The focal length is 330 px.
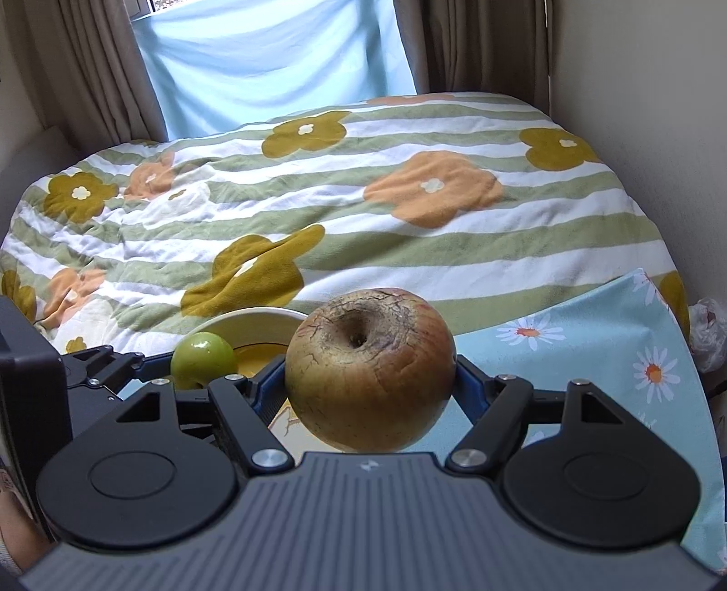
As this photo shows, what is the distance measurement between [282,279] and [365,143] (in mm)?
479

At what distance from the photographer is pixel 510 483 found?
0.155ft

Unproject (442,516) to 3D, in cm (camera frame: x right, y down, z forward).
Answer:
(1.2, 3.7, 4.2)

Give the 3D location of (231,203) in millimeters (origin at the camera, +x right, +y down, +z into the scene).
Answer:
(-345, -191, 797)

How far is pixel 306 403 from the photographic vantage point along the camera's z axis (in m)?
0.106

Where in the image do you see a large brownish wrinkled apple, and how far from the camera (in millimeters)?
(370,368), 101 millimeters

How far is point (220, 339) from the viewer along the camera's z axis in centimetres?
23.7

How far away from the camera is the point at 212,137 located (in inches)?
40.97

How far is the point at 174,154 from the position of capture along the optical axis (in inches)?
39.61

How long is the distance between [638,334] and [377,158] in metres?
0.707

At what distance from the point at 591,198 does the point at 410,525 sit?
718 millimetres

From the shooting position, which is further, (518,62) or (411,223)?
(518,62)

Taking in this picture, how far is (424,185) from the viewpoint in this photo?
2.299ft

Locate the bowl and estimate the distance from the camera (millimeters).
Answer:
(254, 318), 270 millimeters

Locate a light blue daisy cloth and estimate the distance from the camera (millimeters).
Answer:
[590,336], 245 millimeters

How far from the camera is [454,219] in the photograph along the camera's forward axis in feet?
2.040

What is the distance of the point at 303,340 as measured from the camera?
4.62 inches

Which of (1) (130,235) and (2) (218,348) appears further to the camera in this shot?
(1) (130,235)

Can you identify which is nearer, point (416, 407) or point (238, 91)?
point (416, 407)

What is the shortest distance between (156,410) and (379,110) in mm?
1061
